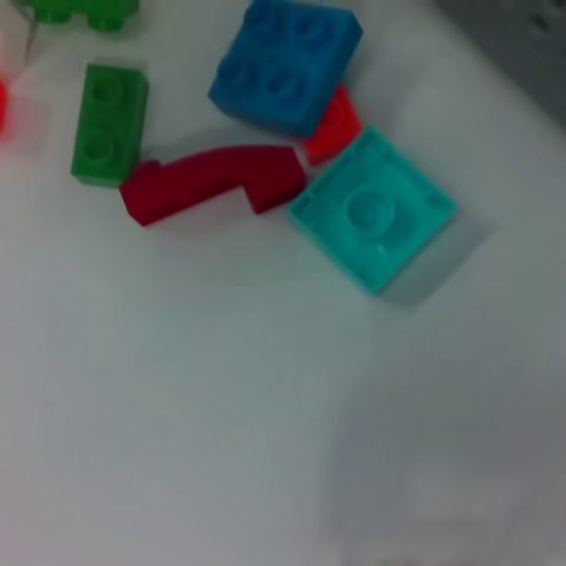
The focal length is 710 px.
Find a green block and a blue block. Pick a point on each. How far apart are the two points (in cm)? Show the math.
Green block: pixel (115, 96), depth: about 20.1 cm
Blue block: pixel (283, 69), depth: about 19.1 cm
Difference in the image plane: about 4.7 cm
Depth difference = 20.1 - 19.1 = 1.0 cm
Total distance = sqrt(difference in the image plane^2 + depth difference^2) = sqrt(4.7^2 + 1.0^2) = 4.8 cm
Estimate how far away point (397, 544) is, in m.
0.190
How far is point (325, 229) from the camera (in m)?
0.192
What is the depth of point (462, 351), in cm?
19.6
